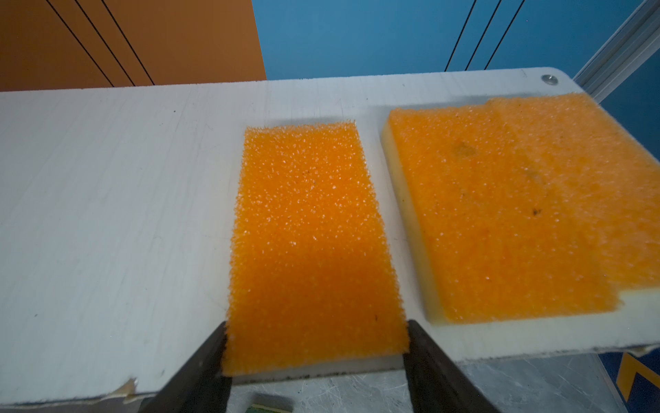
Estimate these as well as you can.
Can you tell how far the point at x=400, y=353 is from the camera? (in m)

roughly 0.076 m

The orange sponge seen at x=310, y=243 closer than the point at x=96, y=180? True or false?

true

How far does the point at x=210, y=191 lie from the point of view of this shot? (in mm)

roughly 142 mm

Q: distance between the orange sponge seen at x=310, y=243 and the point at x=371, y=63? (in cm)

roughly 39.8 cm

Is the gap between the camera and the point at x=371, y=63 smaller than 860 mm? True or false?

true

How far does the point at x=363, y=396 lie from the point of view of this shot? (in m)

roughly 0.367 m

